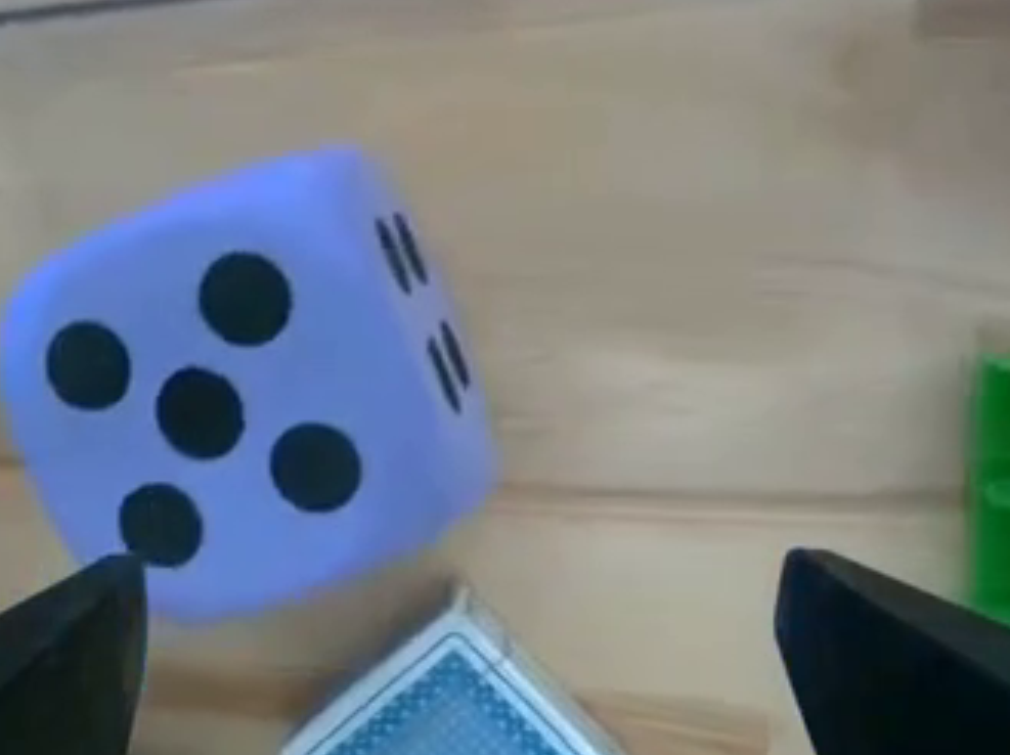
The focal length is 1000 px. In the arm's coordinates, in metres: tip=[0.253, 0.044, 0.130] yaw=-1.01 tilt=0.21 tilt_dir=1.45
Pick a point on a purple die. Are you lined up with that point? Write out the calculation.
Purple die: pixel (240, 391)
Going straight down, the gripper lands at: (516, 371)
Error right in the image ≈ -0.046 m
Error up in the image ≈ 0.009 m, after correcting for the viewing angle (in raw pixels, the point is below the landing spot)
Image right, in the arm's axes = (cos(yaw), sin(yaw)) = (cos(-1.01), sin(-1.01)) = (0.532, -0.847)
Image up, in the arm's axes = (-sin(yaw), cos(yaw)) = (0.847, 0.532)
Move = error right × image right + error up × image up = -0.046 × (0.532, -0.847) + 0.009 × (0.847, 0.532) = (-0.017, 0.044) m
New position = tip + move = (0.253, 0.044) + (-0.017, 0.044) = (0.236, 0.088) m
Length of the move = √((-0.017)² + 0.044²) = 0.047 m
Lined up (within 0.02 m)? 0.047 ≥ 0.02, so no
